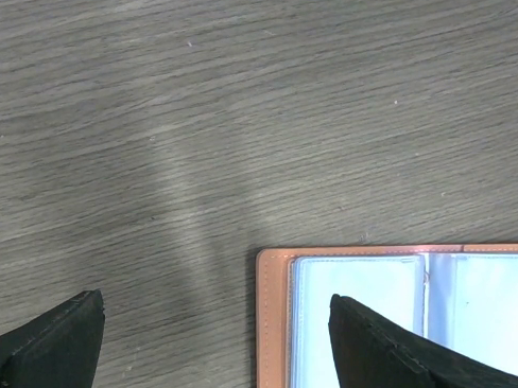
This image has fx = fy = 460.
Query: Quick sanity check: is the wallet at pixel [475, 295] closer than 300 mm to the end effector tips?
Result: yes
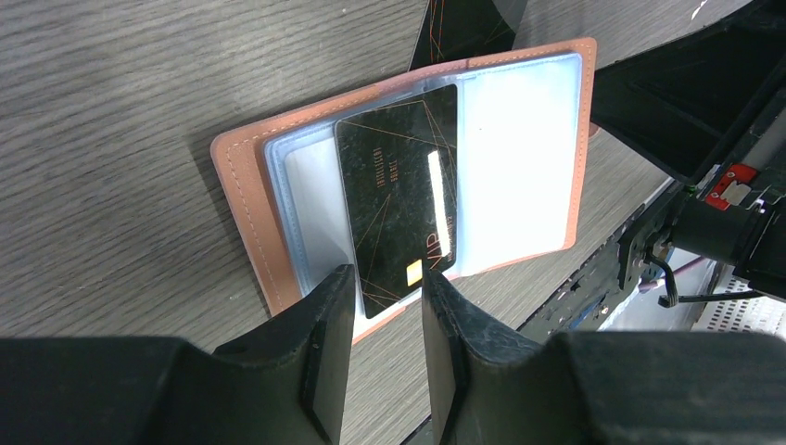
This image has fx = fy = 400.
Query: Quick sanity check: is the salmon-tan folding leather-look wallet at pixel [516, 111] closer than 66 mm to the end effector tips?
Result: no
